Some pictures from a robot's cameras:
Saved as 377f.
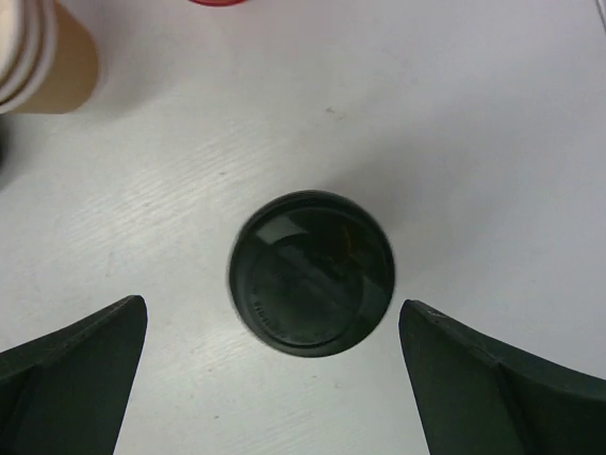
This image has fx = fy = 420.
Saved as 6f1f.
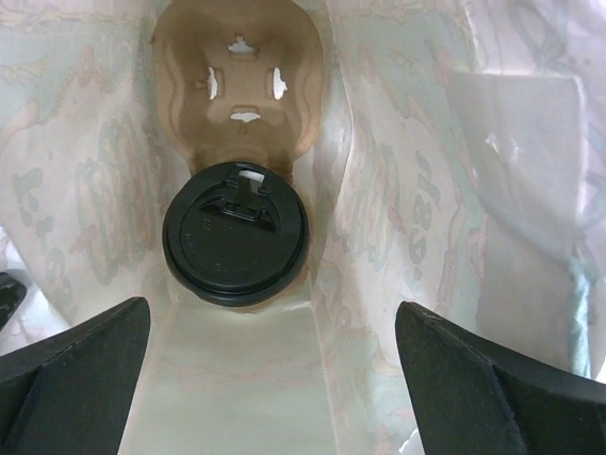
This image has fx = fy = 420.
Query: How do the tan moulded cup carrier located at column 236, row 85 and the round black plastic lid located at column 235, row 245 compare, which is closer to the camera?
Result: round black plastic lid
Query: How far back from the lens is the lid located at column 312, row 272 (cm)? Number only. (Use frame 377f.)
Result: 21.2
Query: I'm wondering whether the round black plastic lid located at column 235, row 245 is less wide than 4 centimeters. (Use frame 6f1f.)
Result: no
